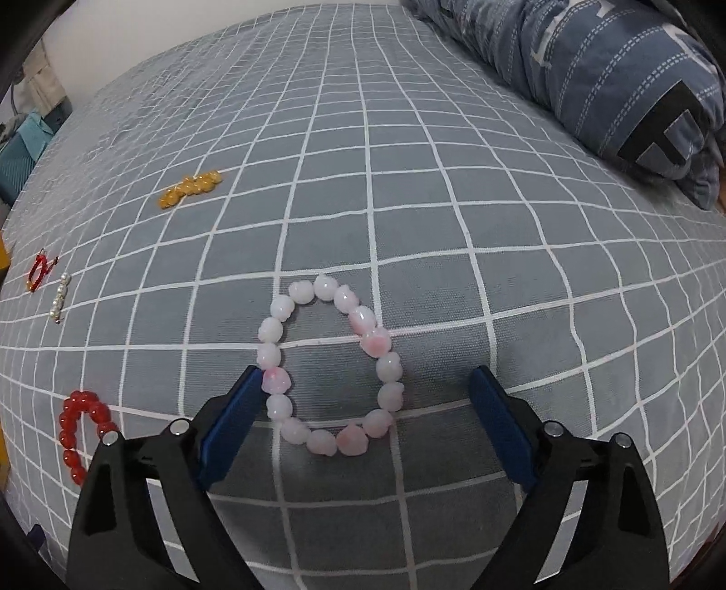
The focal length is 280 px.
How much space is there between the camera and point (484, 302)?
122 millimetres

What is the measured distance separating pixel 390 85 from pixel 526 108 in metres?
0.185

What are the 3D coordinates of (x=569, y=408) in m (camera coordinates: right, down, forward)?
(0.092, 0.052, 0.098)

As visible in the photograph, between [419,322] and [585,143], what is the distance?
1.069ft

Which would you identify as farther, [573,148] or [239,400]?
[573,148]

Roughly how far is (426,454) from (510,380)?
48 mm

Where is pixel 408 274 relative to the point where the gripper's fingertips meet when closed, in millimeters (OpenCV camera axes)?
(17, -46, 3)

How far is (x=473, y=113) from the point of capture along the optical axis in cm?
23.5

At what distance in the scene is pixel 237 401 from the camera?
0.085 m

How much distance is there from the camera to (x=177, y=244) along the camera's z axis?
15.0 centimetres

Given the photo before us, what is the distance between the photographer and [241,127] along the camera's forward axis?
9.06 inches

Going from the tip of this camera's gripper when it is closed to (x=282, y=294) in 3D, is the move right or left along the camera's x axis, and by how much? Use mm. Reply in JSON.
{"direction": "left", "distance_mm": 44}

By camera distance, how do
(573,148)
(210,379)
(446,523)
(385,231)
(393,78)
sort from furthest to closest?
(393,78), (573,148), (385,231), (210,379), (446,523)

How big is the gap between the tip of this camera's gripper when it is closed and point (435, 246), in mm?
70

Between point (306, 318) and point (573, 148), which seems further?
point (573, 148)

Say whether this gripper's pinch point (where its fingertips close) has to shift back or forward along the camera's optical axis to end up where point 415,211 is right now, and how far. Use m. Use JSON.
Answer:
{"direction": "forward", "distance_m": 0.023}

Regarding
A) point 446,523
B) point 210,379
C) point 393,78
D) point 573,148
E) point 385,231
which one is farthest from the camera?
point 393,78

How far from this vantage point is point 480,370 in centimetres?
10.2

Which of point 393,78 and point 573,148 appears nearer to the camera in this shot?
point 573,148

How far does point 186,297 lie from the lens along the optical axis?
131 millimetres

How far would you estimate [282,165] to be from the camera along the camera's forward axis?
0.606 feet

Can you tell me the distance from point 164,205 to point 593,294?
0.304m

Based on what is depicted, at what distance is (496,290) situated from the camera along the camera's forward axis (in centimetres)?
12.4

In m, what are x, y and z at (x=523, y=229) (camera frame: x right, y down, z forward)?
(0.088, -0.038, 0.142)

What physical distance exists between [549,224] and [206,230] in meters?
0.217

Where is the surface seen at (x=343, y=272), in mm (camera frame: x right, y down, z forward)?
(-13, -11, 135)

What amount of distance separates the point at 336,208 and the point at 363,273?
0.050 meters
